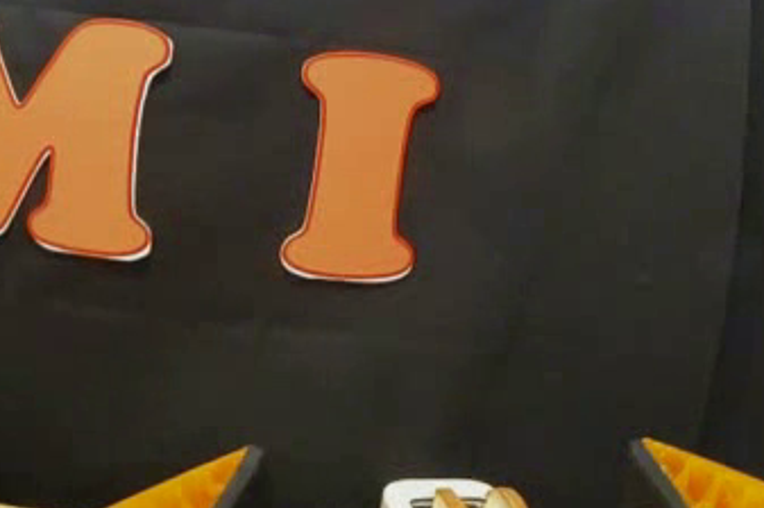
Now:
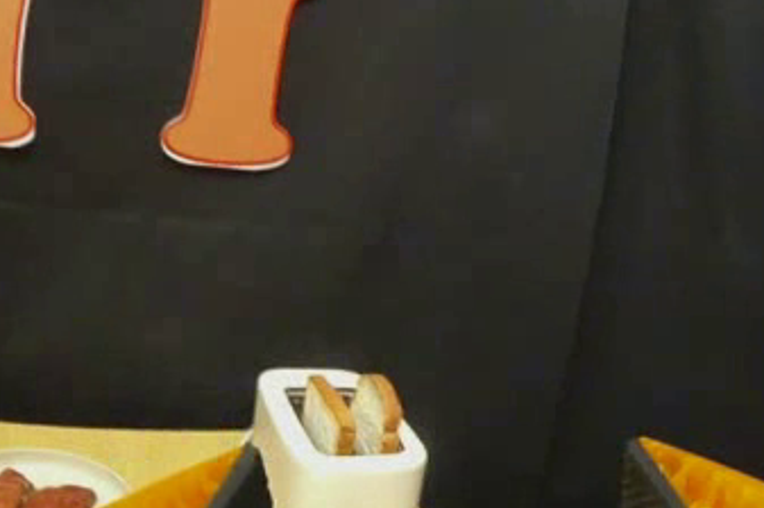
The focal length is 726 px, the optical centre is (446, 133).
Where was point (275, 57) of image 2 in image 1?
[394, 169]
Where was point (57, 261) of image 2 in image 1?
[176, 372]
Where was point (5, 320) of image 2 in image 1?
[120, 428]
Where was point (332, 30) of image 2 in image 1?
[450, 139]
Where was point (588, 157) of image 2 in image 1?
[716, 254]
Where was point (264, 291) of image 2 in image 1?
[390, 403]
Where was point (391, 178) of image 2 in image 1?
[518, 285]
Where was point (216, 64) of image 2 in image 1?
[334, 178]
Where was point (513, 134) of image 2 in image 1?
[641, 236]
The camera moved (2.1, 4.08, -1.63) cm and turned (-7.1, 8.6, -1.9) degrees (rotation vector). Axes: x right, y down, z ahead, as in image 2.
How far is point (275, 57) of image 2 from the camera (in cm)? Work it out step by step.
Same point in image 1: (394, 169)
Lens distortion: too large to triangulate
Depth by eye: about 87.5 cm
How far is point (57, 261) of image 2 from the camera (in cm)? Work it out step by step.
Same point in image 1: (176, 372)
Lens distortion: too large to triangulate
Depth by eye: about 78.5 cm
